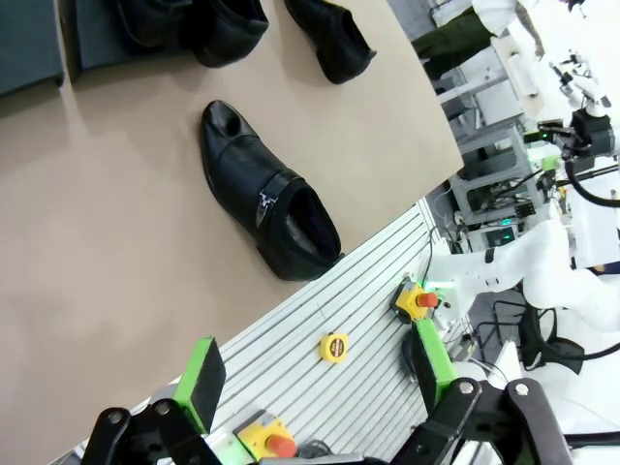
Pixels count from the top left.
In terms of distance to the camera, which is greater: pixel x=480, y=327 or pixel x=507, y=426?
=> pixel x=480, y=327
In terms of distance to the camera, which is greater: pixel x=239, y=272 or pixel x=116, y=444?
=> pixel x=239, y=272
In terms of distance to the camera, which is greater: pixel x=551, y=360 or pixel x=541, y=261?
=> pixel x=551, y=360
